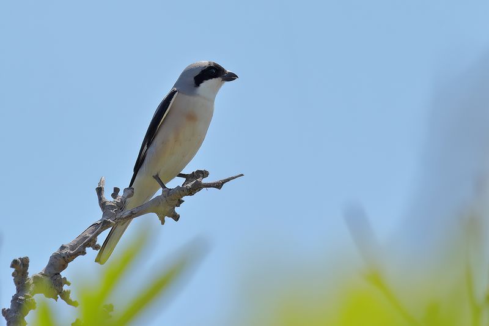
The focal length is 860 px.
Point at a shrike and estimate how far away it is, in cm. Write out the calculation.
Location: (172, 136)
Opposite edges: (101, 263), (214, 63)
Size in the image = √((214 - 101)² + (263 - 63)²) = 230 px
Real size ≈ 18.7 cm
Depth = focal length × real size / size in the image = 860 × 18.7 / 230 = 69.9 cm
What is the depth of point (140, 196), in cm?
70.5
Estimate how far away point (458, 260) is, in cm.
28.8
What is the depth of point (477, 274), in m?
0.29
